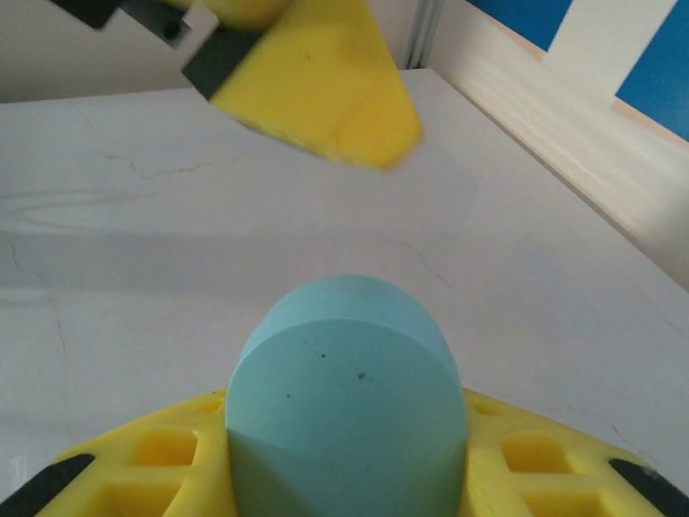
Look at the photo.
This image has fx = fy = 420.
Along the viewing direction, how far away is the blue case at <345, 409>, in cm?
6
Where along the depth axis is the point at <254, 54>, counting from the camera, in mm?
117
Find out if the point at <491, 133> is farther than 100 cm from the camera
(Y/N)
N
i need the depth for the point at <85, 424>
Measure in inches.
12
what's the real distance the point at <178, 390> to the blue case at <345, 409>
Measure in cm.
32
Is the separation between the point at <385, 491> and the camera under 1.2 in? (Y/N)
N
